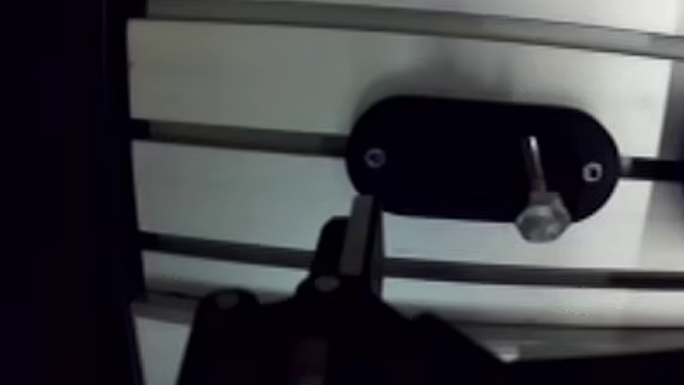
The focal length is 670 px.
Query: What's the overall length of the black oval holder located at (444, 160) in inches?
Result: 4.1
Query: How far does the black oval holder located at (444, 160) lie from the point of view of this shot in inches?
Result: 9.4
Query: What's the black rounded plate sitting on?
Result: the slotted light metal surface
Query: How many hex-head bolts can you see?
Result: one
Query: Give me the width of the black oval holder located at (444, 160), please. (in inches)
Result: 1.7
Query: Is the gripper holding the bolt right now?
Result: no
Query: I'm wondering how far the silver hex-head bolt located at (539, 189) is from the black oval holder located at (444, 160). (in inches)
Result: 1.5
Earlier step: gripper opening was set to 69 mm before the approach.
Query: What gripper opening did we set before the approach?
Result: The gripper opening was set to 69 mm.
